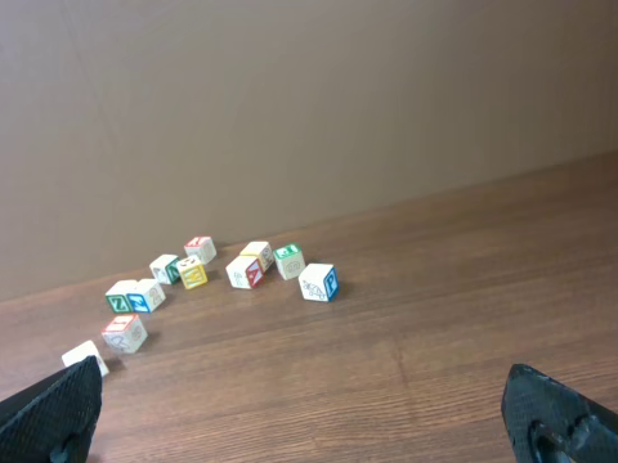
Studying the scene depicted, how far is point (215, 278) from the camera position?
0.558 metres

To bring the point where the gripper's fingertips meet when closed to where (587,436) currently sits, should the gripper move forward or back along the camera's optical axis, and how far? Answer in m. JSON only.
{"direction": "back", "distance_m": 0.026}

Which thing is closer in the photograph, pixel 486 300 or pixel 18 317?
pixel 486 300

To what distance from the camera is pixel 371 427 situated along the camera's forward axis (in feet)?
0.986

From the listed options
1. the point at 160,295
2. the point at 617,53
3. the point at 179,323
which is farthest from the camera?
the point at 617,53

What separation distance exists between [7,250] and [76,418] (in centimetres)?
68.4

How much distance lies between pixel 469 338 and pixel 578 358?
7.9 cm

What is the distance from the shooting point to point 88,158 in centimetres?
57.9

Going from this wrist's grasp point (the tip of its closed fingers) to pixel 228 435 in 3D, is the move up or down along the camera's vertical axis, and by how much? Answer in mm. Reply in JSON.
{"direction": "down", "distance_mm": 124}

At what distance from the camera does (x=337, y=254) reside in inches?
21.40

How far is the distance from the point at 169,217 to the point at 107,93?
7.48 inches

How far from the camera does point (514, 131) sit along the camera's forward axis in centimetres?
60.4

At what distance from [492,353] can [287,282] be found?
0.810ft

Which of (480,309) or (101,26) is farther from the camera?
(101,26)

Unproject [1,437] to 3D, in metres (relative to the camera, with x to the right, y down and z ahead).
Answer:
(-0.048, 0.032, 0.064)

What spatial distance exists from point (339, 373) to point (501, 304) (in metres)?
0.163

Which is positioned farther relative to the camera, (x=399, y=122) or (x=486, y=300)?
(x=399, y=122)

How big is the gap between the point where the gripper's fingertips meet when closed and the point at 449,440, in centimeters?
23.1

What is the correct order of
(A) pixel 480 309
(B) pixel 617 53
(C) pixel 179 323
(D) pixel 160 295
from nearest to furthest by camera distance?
(A) pixel 480 309 → (C) pixel 179 323 → (D) pixel 160 295 → (B) pixel 617 53

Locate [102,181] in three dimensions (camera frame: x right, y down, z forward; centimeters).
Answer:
(-29.8, -7.1, 59.5)

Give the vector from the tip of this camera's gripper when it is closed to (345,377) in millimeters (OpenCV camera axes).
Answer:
(32, 87, 254)

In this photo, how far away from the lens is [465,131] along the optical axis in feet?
1.966

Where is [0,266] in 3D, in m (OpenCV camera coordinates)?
(-0.481, 0.055, 0.638)

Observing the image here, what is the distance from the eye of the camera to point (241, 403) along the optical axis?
0.349m

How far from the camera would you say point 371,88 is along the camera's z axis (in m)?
0.565

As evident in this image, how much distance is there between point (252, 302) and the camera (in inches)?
19.07

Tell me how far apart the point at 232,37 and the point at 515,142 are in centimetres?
42.4
